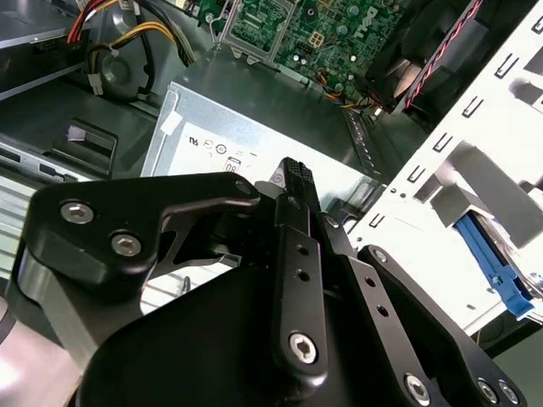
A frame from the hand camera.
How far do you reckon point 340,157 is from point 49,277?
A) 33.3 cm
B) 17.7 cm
B) 17.7 cm
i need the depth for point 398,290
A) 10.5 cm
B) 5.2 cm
A) 10.5 cm
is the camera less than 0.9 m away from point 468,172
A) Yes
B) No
A) Yes
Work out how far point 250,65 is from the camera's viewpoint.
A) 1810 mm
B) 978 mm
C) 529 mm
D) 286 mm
D) 286 mm
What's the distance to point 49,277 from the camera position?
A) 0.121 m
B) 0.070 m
B) 0.070 m
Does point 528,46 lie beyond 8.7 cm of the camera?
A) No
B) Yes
B) Yes
